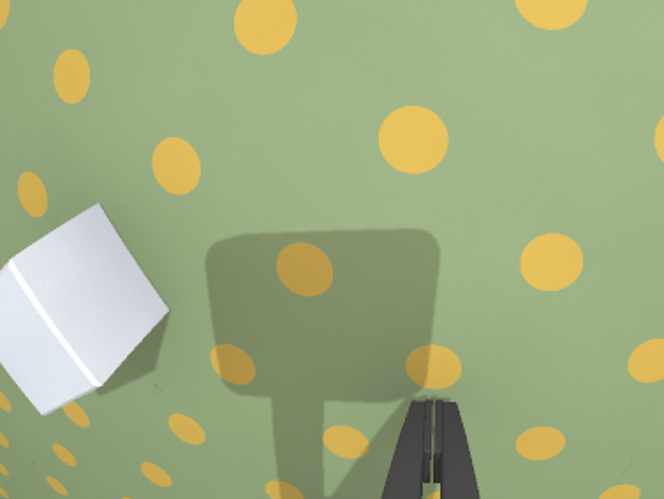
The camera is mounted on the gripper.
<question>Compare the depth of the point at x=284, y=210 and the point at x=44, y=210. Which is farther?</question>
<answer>The point at x=44, y=210</answer>
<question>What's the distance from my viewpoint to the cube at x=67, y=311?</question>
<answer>11.1cm</answer>
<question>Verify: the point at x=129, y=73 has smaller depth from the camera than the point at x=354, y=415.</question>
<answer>Yep</answer>
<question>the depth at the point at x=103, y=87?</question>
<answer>11.9cm</answer>
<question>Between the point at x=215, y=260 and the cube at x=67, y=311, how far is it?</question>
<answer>4.1cm</answer>
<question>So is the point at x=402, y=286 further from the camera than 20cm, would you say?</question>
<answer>Nope</answer>
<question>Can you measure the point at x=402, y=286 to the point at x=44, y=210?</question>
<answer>11.4cm</answer>
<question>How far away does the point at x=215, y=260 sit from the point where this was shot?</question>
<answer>13.0cm</answer>
